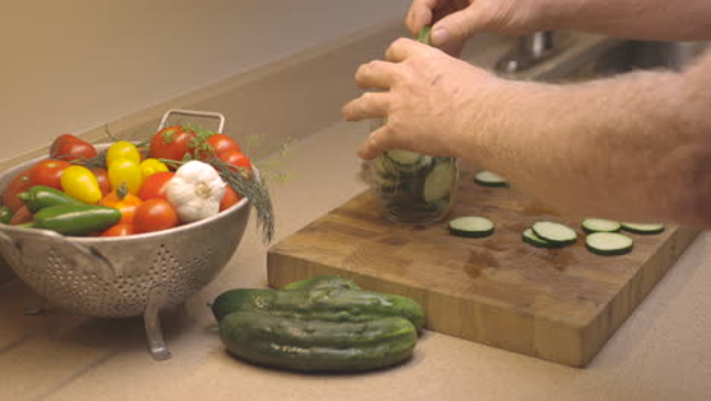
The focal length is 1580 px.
### Report the depth value at the green pepper at x=76, y=219.
1.33 m

### Report the depth value at the cucumber slice at x=608, y=243.
1.52 m

### Report the depth value at the pickle jar at x=413, y=186.
1.60 m

### Report the depth value at the colander foot at x=155, y=328.
1.42 m

### Report the depth value at the whole cucumber at x=319, y=304.
1.40 m

